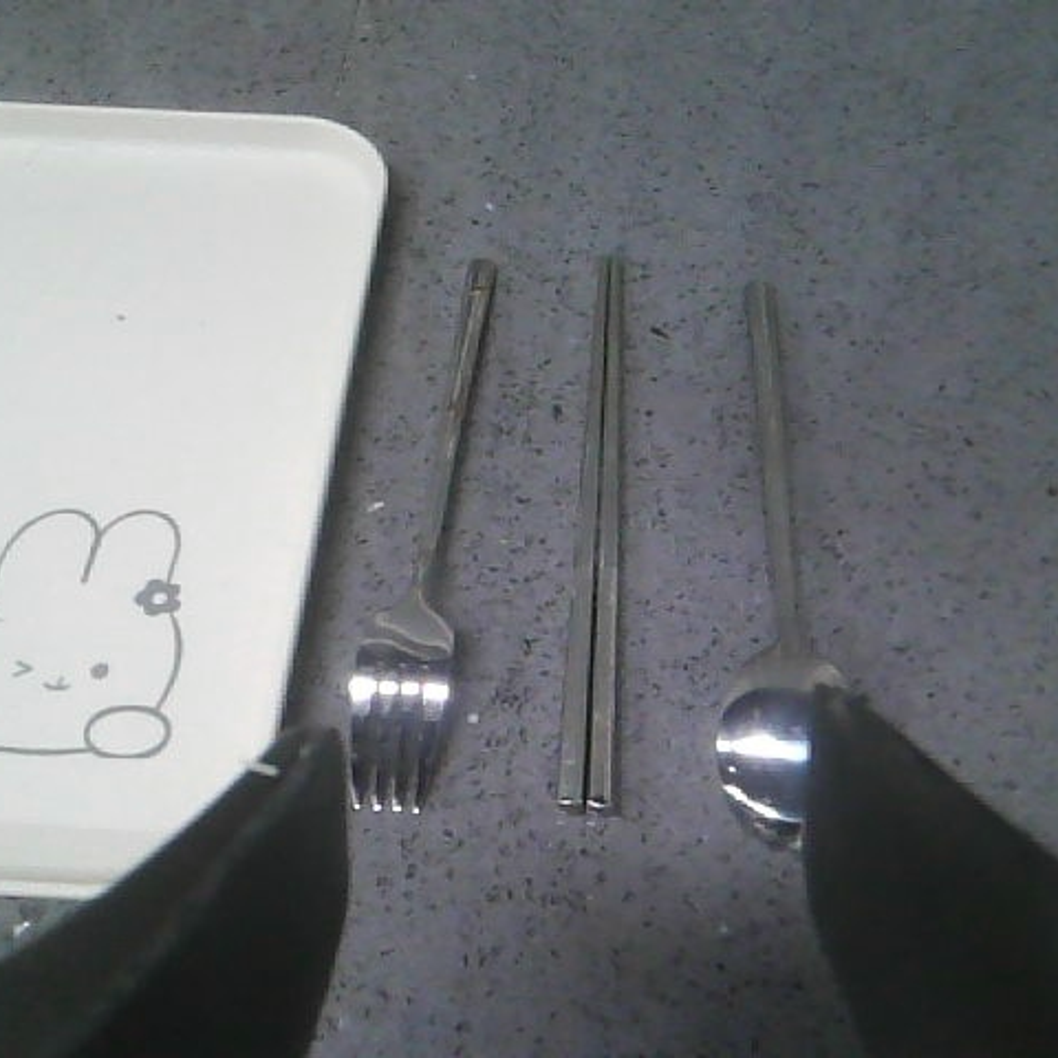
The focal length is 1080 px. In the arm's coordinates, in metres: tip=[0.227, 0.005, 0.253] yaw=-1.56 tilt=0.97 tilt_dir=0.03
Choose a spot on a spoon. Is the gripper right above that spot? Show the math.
Spoon: pixel (761, 737)
Where the gripper would land: (611, 1040)
Offset right in the image ≈ 0.040 m
Offset up in the image ≈ 0.068 m
Image right, in the arm's axes = (cos(yaw), sin(yaw)) = (cos(-1.56), sin(-1.56)) = (0.011, -1.000)
Image up, in the arm's axes = (-sin(yaw), cos(yaw)) = (1.000, 0.011)
Move = offset right × image right + offset up × image up = 0.040 × (0.011, -1.000) + 0.068 × (1.000, 0.011) = (0.068, -0.039) m
Target = tip + move = (0.227, 0.005) + (0.068, -0.039) = (0.295, -0.034) m
Length of the move = √(0.068² + (-0.039)²) = 0.078 m
Lined up (within 0.02 m)? 0.078 ≥ 0.02, so no
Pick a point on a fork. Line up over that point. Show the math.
Fork: pixel (404, 662)
Where the gripper would land: (611, 1040)
Offset right in the image ≈ -0.050 m
Offset up in the image ≈ 0.089 m
Image right, in the arm's axes = (cos(yaw), sin(yaw)) = (cos(-1.56), sin(-1.56)) = (0.011, -1.000)
Image up, in the arm's axes = (-sin(yaw), cos(yaw)) = (1.000, 0.011)
Move = offset right × image right + offset up × image up = -0.050 × (0.011, -1.000) + 0.089 × (1.000, 0.011) = (0.088, 0.051) m
Target = tip + move = (0.227, 0.005) + (0.088, 0.051) = (0.315, 0.056) m
Length of the move = √(0.088² + 0.051²) = 0.102 m
Lined up to begin with (within 0.02 m)? 0.102 ≥ 0.02, so no
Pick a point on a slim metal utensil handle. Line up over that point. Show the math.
Slim metal utensil handle: pixel (477, 292)
Where the gripper would land: (611, 1040)
Offset right in the image ≈ -0.036 m
Offset up in the image ≈ 0.221 m
Image right, in the arm's axes = (cos(yaw), sin(yaw)) = (cos(-1.56), sin(-1.56)) = (0.011, -1.000)
Image up, in the arm's axes = (-sin(yaw), cos(yaw)) = (1.000, 0.011)
Move = offset right × image right + offset up × image up = -0.036 × (0.011, -1.000) + 0.221 × (1.000, 0.011) = (0.221, 0.038) m
Target = tip + move = (0.227, 0.005) + (0.221, 0.038) = (0.448, 0.043) m
Length of the move = √(0.221² + 0.038²) = 0.224 m
Lined up to begin with (within 0.02 m)? 0.224 ≥ 0.02, so no
